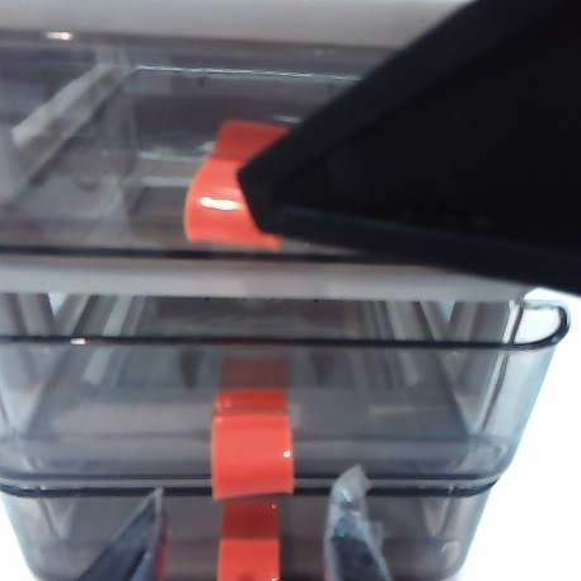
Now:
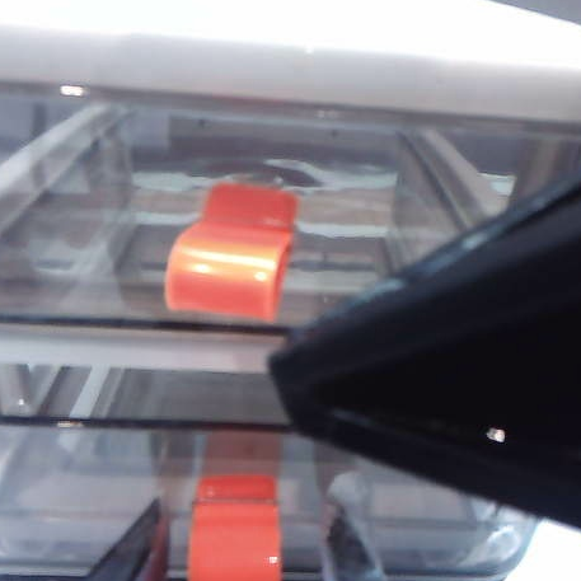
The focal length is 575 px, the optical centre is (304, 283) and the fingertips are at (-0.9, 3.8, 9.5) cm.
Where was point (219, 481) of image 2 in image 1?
[235, 395]
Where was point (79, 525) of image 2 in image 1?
[108, 442]
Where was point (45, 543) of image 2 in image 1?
[75, 462]
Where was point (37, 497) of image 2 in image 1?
[68, 424]
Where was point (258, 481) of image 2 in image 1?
[269, 394]
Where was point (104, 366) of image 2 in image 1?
[128, 295]
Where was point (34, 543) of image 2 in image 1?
[66, 462]
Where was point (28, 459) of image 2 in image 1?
[59, 391]
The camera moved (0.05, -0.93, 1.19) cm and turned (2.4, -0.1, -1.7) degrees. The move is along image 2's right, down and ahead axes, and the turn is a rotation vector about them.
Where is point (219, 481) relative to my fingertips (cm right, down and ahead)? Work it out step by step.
In image 1: (235, 395)
Lens distortion: small
Corrected for the turn = (235, 395) rotated by (-2.4, 0.1, 1.7) degrees = (232, 418)
Shift in y = 418 - 481 = -63 px
Pixels from centre = 418 - 283 = 135 px
Depth = (focal length × move down - pixels from centre × move ahead) / shift = (575 × (-0.93) - 135 × 1.19) / (-63) = (-534.75 - 160.65) / (-63) = -695.4 / (-63) = 11.0 cm
Right of the camera = (x - centre x) × depth / focal length = (219 - 304) × 11.0 / 575 = -1.6 cm
Down from the camera = (y - centre y) × depth / focal length = (481 - 283) × 11.0 / 575 = 3.8 cm
Offset = (right, down, depth) - fingertips = (-1.6, 3.8, 11.0) - (-0.9, 3.8, 9.5) = (-0.7, 0.0, 1.5) cm
Would the fingertips close on that exact spot? maybe
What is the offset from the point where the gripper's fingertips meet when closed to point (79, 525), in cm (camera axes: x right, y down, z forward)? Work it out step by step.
In image 1: (108, 442)
Lens distortion: small
Corrected for the turn = (108, 442) rotated by (-2.4, 0.1, 1.7) degrees = (102, 462)
Shift in y = 462 - 525 = -63 px
Pixels from centre = 462 - 283 = 179 px
Depth = (focal length × move down - pixels from centre × move ahead) / shift = (575 × (-0.93) - 179 × 1.19) / (-63) = (-534.75 - 213.01) / (-63) = -747.76 / (-63) = 11.9 cm
Right of the camera = (x - centre x) × depth / focal length = (79 - 304) × 11.9 / 575 = -4.7 cm
Down from the camera = (y - centre y) × depth / focal length = (525 - 283) × 11.9 / 575 = 5.0 cm
Offset = (right, down, depth) - fingertips = (-4.7, 5.0, 11.9) - (-0.9, 3.8, 9.5) = (-3.8, 1.2, 2.4) cm
Would the fingertips close on that exact spot? no
